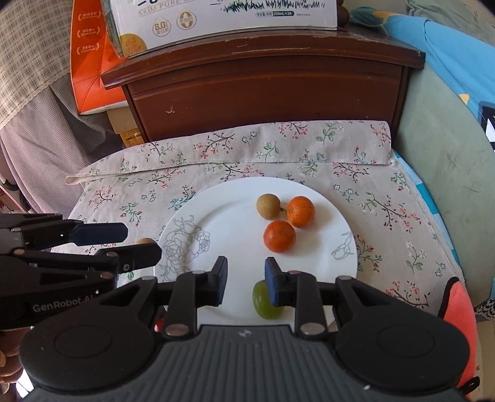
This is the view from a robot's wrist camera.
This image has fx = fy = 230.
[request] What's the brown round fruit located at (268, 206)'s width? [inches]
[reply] 1.0
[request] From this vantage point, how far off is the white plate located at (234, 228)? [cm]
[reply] 25.5
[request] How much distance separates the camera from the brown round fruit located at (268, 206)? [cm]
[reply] 24.5
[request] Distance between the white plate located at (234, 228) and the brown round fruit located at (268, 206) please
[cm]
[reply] 4.5
